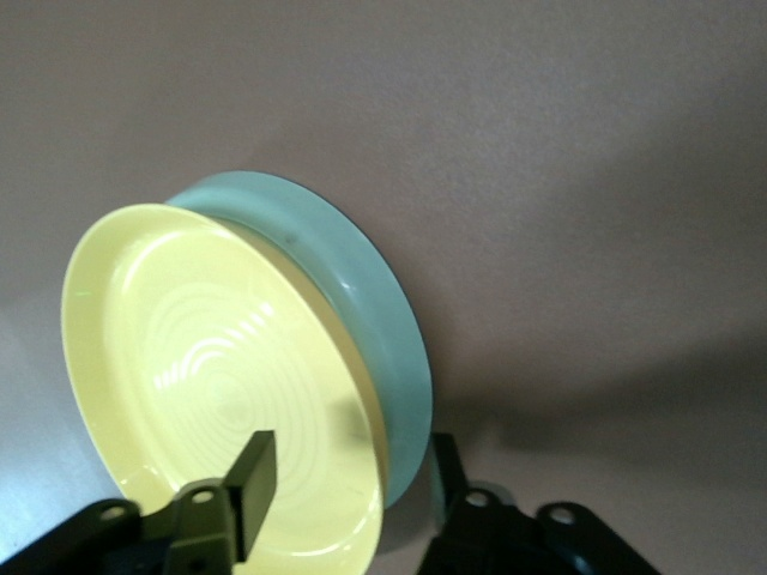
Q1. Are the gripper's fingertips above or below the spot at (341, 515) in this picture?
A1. above

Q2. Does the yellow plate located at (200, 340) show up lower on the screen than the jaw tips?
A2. no

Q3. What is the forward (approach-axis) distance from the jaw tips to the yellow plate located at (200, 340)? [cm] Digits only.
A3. 5.9

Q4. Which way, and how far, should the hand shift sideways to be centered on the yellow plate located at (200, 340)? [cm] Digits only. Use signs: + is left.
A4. 7.6

